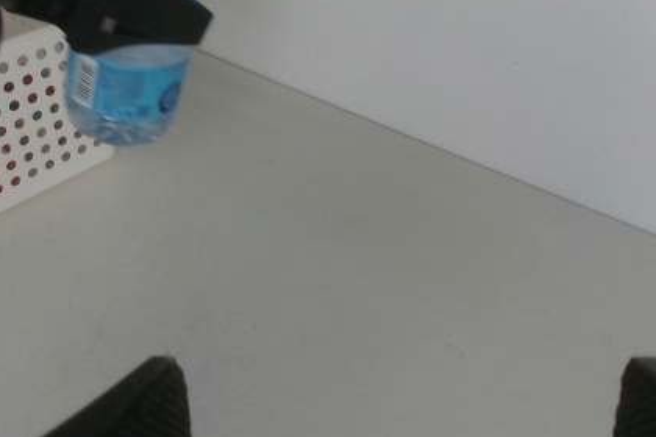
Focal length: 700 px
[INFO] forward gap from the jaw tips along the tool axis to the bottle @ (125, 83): 255 millimetres
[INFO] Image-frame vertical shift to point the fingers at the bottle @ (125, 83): up
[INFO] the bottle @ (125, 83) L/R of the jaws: left
